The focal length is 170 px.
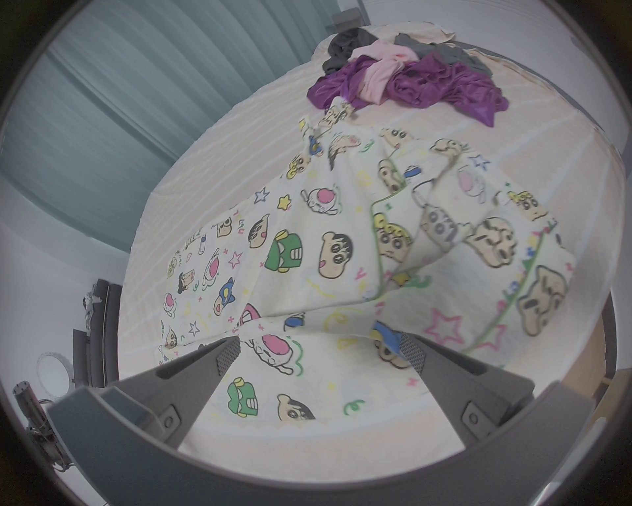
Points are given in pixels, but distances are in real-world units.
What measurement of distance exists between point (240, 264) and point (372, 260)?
0.168 meters

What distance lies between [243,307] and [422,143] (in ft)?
0.923

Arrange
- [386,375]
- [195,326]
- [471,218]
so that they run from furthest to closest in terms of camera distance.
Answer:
[195,326], [471,218], [386,375]

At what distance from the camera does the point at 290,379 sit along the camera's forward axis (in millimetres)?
132

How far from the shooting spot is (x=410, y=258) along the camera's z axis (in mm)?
139

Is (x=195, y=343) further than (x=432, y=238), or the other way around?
(x=195, y=343)

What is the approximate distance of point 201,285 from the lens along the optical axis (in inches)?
9.60

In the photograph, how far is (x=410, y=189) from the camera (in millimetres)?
143

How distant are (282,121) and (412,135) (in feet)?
1.063

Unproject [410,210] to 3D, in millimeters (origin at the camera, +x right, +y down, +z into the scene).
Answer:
(89, -40, 144)

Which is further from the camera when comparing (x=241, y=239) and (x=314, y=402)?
(x=241, y=239)

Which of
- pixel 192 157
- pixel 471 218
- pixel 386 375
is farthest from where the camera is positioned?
pixel 192 157

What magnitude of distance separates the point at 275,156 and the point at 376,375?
1.178 feet

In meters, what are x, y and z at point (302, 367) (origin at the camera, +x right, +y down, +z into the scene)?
(-0.012, 0.100, 0.134)

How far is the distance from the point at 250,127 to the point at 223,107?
0.998 metres

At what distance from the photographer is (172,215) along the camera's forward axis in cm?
45.7

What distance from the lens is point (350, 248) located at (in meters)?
0.167

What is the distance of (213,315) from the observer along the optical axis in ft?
0.684

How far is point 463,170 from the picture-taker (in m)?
0.146

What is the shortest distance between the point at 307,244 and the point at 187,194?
0.519 meters

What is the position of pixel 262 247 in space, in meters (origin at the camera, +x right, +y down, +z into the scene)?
(-0.068, -0.008, 0.213)

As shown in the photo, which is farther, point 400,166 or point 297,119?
point 297,119

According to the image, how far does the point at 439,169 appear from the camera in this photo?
0.435 ft
